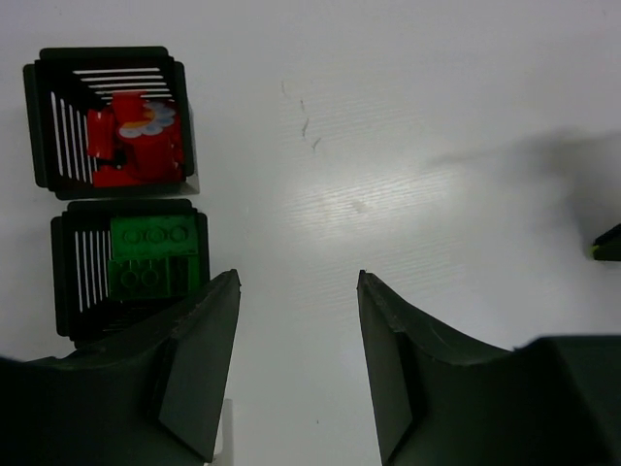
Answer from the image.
What does the black container at pixel 61,91 measure across?
[A] 0.260 metres
[B] 0.150 metres
[C] 0.087 metres
[D] 0.449 metres
C
